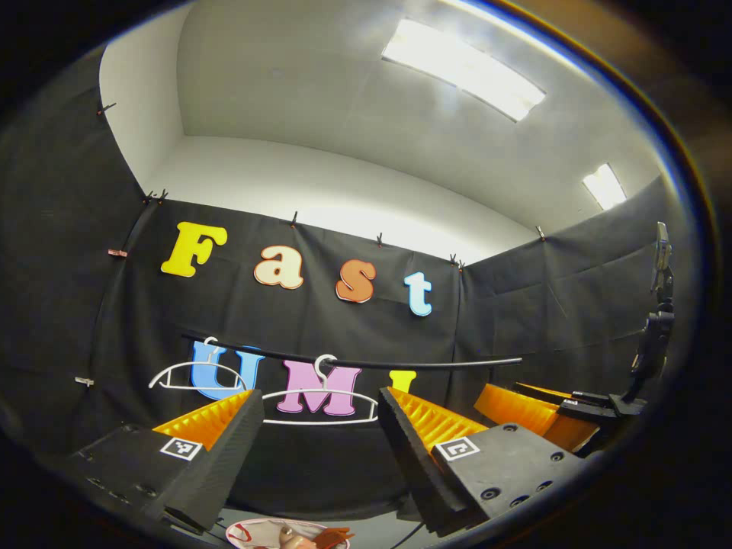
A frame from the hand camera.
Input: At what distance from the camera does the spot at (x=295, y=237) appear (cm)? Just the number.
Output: 121.1
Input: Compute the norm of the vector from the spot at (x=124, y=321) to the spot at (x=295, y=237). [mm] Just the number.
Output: 1013
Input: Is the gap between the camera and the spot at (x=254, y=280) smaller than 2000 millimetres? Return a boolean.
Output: True
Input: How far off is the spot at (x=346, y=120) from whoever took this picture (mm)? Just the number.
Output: 1702
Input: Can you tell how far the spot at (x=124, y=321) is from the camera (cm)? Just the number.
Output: 68.3
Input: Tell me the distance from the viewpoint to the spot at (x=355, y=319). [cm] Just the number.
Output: 112.7
